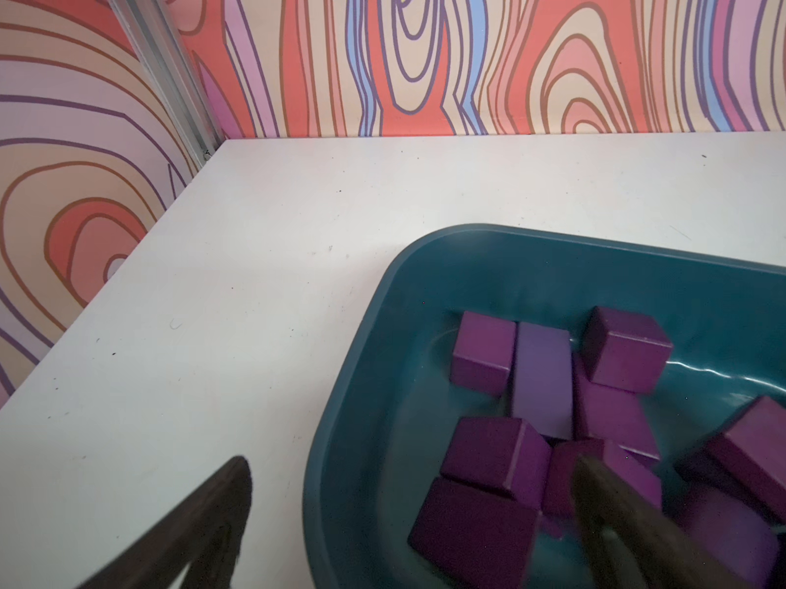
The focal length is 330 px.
How far does the arm still need to advance before the fingertips are even with the purple bricks? Use inches. Answer in a sentence.
The along-axis distance from the fingertips to the purple bricks works out to 1.4 inches.
Is the purple bricks rightward of where the gripper currently is?
Yes
